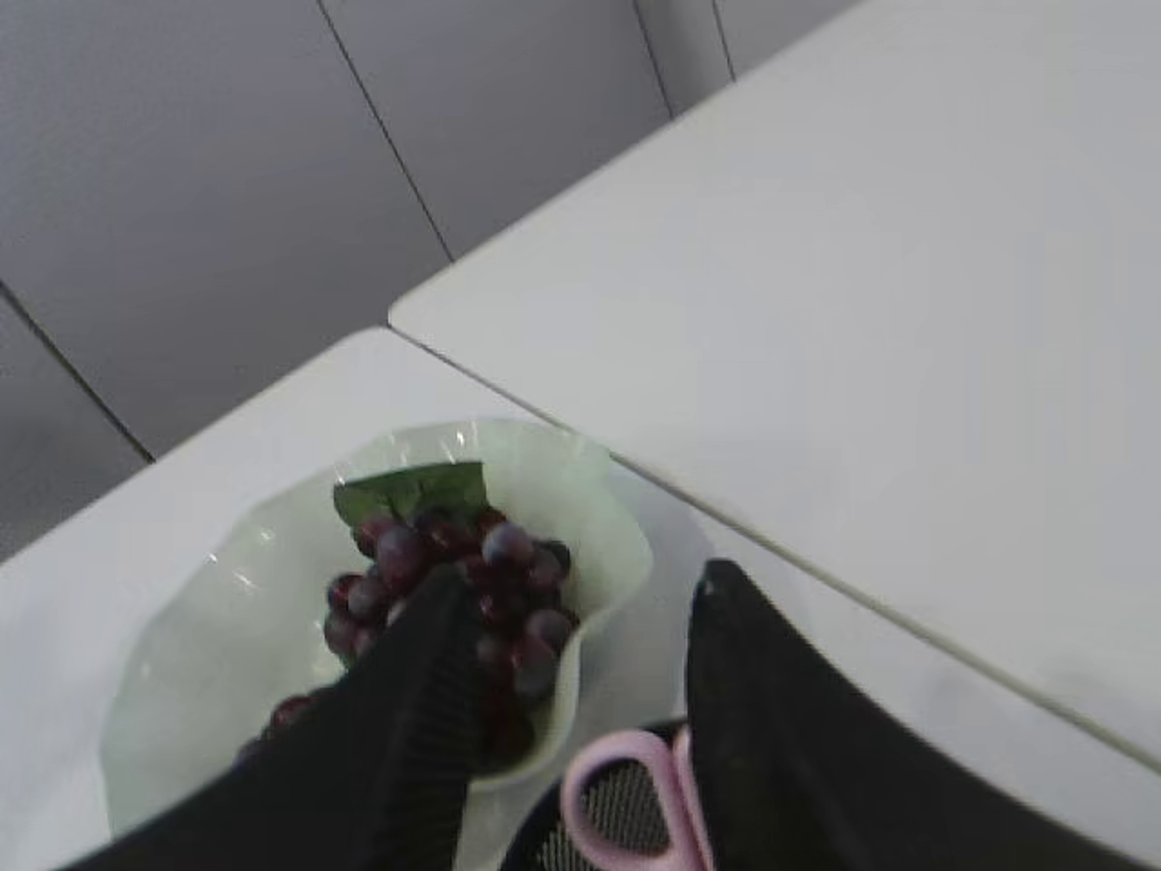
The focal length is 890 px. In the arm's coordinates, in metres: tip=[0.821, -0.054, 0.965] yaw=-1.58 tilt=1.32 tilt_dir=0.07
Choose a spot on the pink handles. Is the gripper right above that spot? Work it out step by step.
Pink handles: pixel (624, 799)
Going straight down, the gripper lands at: (698, 830)
Offset right in the picture ≈ -0.016 m
Offset up in the picture ≈ 0.013 m
Picture right, in the arm's axes = (cos(yaw), sin(yaw)) = (cos(-1.58), sin(-1.58)) = (-0.009, -1.000)
Picture up, in the arm's axes = (-sin(yaw), cos(yaw)) = (1.000, -0.009)
Move = offset right * picture right + offset up * picture up = -0.016 * (-0.009, -1.000) + 0.013 * (1.000, -0.009) = (0.013, 0.016) m
Goal = tip + move = (0.821, -0.054) + (0.013, 0.016) = (0.834, -0.038) m
Distance to move = sqrt(0.013^2 + 0.016^2) = 0.021 m
Lined up (within 0.02 m)? 0.021 >= 0.02, so no
